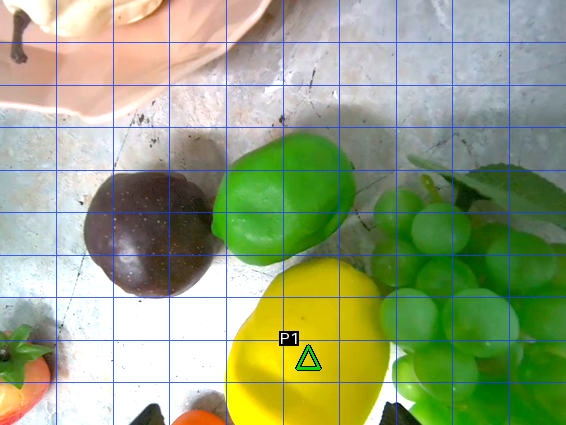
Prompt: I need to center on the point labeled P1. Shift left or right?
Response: right

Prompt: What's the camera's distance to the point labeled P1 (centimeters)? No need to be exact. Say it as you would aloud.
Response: ten centimetres

